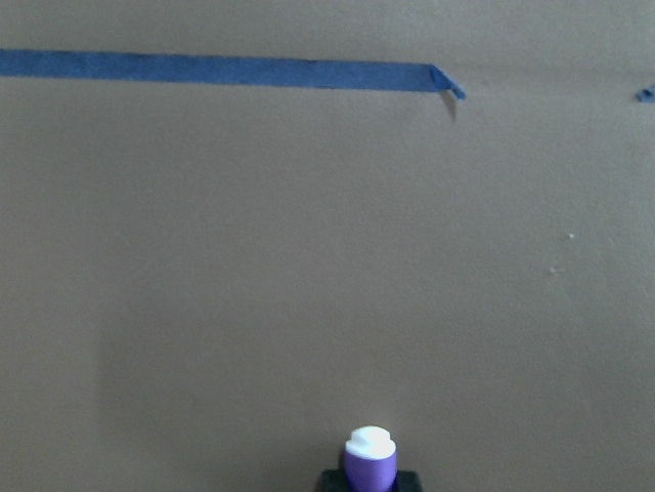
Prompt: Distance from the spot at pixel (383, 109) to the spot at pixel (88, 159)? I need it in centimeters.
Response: I get 10.5 centimeters.

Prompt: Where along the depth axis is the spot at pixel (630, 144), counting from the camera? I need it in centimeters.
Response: Somewhere near 16.2 centimeters.

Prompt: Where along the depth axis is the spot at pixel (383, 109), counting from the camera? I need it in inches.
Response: It's roughly 6.5 inches from the lens.

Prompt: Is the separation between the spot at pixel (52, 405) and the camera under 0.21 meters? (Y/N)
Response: Y

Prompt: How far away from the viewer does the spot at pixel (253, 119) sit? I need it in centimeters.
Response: It's about 16.6 centimeters away.

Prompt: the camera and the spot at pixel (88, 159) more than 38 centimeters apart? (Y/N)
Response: N

